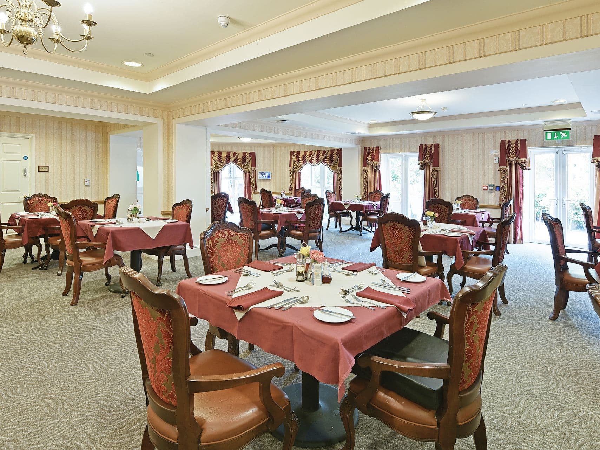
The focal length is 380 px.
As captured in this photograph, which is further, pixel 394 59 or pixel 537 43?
pixel 394 59

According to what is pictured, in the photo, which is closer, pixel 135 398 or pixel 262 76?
pixel 135 398

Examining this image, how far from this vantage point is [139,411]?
7.74 ft

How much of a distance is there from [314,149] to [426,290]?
38.4 feet

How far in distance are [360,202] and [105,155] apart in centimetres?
653

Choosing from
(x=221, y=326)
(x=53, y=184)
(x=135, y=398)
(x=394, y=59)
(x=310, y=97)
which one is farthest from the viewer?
(x=53, y=184)

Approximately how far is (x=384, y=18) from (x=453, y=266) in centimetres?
266

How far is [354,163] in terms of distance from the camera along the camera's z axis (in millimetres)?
12151

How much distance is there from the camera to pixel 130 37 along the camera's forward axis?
4447mm

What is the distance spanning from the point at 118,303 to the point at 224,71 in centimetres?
311

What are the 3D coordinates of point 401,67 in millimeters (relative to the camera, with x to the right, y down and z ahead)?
(1038, -1607, 3841)

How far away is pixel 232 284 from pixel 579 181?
358 inches

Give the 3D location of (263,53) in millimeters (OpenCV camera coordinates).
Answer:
(-403, -1896, 4210)

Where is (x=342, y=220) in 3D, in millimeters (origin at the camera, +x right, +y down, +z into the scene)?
(1477, -163, 12968)

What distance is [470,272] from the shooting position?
410cm

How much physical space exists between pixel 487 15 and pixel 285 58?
7.00 ft

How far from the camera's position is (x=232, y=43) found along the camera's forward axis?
4515mm

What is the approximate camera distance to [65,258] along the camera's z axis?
6217mm

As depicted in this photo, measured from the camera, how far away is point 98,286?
5.08 meters

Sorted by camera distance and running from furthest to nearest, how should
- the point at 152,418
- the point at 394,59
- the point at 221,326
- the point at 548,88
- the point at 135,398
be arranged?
the point at 548,88, the point at 394,59, the point at 135,398, the point at 221,326, the point at 152,418

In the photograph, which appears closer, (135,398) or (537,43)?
(135,398)

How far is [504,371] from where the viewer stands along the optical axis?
9.23ft

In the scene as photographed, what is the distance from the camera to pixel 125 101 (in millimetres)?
6542
